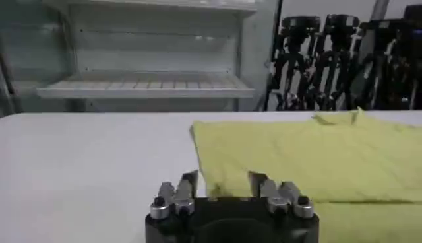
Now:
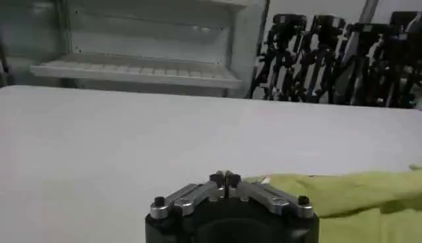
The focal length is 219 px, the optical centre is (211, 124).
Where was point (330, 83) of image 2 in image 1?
[346, 85]
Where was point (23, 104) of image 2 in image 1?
[23, 134]
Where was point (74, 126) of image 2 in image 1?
[79, 159]
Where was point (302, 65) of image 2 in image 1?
[316, 68]
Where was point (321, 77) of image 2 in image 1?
[336, 79]
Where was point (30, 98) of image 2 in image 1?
[31, 126]
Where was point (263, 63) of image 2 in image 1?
[274, 68]
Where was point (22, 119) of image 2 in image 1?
[21, 154]
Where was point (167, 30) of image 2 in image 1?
[173, 41]
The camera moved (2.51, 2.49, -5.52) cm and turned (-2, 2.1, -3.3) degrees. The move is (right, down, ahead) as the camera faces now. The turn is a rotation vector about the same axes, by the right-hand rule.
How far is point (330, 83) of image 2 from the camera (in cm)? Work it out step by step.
In image 1: (346, 85)
Lens distortion: small
With the camera's turn undone = (346, 85) rotated by (2, -2.1, 3.3) degrees = (338, 86)
Shift in x = 338 - 330 = 8 px, too small to triangulate
Depth ≈ 138.7 cm
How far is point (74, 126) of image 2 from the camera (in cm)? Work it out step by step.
In image 1: (79, 159)
Lens distortion: small
With the camera's turn undone = (79, 159) rotated by (2, -2.1, 3.3) degrees = (67, 144)
Shift in y = 144 - 126 = 18 px
Pixels from centre = 144 - 124 = 20 px
Depth = (focal length · move down - pixels from centre · move ahead) / shift = (219 · 2.49 - 20 · (-5.52)) / 18 = (545.31 - (-110.4)) / 18 = 655.71 / 18 = 36.4 cm
